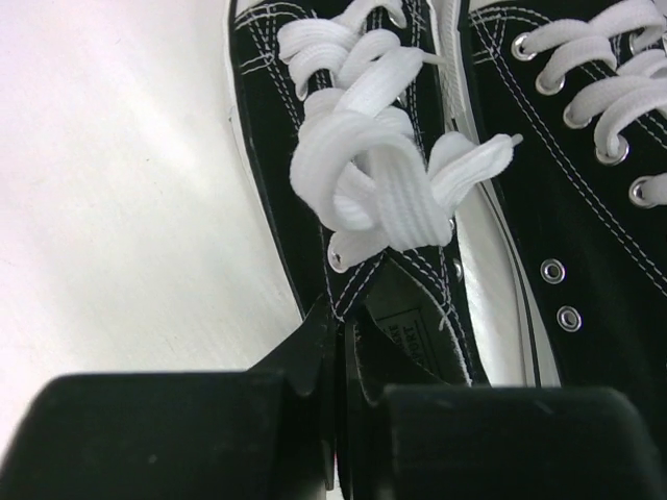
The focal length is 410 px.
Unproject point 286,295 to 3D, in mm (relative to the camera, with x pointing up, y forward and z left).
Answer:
(-20, 179, 23)

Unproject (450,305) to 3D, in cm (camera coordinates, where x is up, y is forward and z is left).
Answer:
(-1.5, 10.8, -3.0)

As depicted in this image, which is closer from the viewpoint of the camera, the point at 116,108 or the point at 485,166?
the point at 485,166

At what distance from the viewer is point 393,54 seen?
119mm

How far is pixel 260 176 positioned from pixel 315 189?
69mm

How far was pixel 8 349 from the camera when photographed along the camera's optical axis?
176 mm

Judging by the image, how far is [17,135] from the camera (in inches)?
7.30

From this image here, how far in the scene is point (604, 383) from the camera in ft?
0.432

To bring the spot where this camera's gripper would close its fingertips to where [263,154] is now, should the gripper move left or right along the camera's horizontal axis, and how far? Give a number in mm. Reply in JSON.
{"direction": "left", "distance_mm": 28}

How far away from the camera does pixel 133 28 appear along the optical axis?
191 mm

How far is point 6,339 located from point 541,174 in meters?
0.229

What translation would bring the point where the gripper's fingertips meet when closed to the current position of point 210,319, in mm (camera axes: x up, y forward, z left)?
(-11, 29, 57)

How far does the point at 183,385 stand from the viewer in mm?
34

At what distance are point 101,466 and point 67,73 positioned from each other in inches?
8.53

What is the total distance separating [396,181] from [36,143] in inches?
7.20

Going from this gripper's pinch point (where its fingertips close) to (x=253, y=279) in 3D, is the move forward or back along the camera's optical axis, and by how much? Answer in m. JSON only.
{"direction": "forward", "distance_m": 0.031}

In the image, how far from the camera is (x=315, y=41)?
129 millimetres

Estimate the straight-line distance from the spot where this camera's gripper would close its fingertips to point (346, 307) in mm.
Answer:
39

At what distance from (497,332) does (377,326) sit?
0.095 metres

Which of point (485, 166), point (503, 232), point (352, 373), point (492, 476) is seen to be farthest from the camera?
point (503, 232)

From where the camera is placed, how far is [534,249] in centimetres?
14.8

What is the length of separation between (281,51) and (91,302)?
135 millimetres

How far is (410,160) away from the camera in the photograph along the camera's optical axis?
0.088 metres

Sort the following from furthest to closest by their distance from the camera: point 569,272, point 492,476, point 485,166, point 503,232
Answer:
point 503,232, point 569,272, point 485,166, point 492,476

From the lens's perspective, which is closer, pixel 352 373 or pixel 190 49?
pixel 352 373

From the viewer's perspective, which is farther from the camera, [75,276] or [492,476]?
[75,276]

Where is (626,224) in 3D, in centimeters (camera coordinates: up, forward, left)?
(0.8, 12.3, -8.8)
